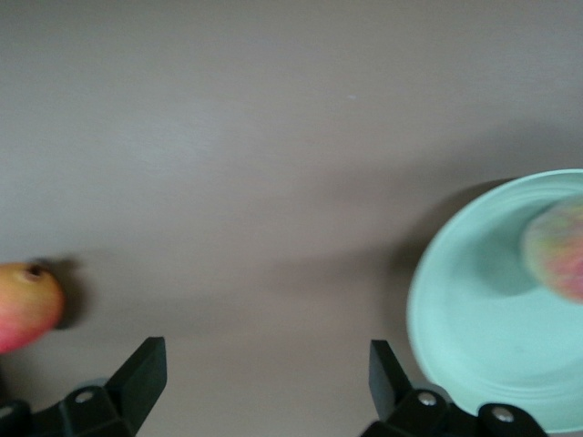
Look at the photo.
the green plate @ column 474, row 364 or point column 163, row 421 in front ... the green plate @ column 474, row 364
the peach @ column 557, row 248 z-depth ... 243 mm
point column 363, row 411 depth value ... 343 mm
point column 147, row 30 distance to camera ... 298 mm
camera-nearest of point column 535, row 23 and point column 76, row 112 ... point column 535, row 23
point column 170, row 135 depth estimate ... 312 mm
point column 28, row 185 z distance from camera ... 333 mm
